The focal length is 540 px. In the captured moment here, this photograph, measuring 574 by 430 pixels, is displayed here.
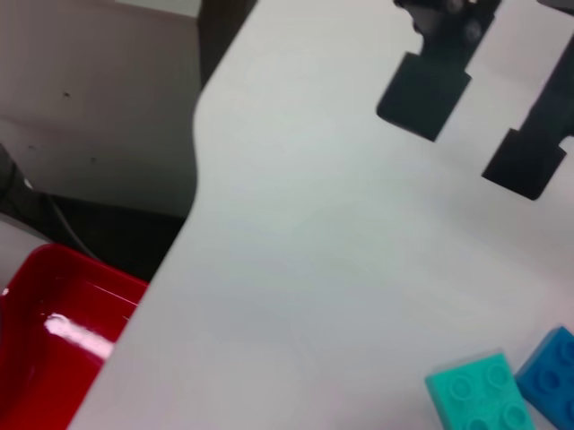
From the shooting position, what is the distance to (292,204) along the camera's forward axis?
0.240 meters

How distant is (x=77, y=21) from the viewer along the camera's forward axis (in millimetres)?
571

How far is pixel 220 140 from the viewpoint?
250 millimetres

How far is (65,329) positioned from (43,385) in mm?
65

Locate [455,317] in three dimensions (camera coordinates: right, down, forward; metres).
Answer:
(0.067, 0.041, 0.226)

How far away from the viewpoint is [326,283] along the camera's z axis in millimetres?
227

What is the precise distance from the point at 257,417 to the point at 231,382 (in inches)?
0.63

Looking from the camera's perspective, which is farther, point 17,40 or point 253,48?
point 17,40

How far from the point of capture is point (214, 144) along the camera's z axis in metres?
0.249

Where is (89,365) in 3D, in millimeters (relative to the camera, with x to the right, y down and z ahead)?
(-233, 170, 631)

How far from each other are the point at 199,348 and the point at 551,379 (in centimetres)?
13.5

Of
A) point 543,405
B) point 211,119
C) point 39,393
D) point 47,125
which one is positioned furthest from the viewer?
point 47,125

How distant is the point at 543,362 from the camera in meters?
0.212

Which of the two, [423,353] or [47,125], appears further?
[47,125]

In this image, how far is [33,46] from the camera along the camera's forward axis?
2.045 feet

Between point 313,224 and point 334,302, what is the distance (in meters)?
0.036

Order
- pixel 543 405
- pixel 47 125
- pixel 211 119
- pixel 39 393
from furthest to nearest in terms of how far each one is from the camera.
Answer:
pixel 47 125 > pixel 39 393 > pixel 211 119 > pixel 543 405

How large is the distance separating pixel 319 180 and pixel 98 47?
45.6cm

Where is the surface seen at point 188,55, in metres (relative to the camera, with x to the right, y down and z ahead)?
(-0.111, -0.175, 0.586)

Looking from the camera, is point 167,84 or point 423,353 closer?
point 423,353

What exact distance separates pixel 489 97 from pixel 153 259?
29.01 inches

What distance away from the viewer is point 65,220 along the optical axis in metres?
0.931

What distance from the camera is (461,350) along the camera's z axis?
221 millimetres
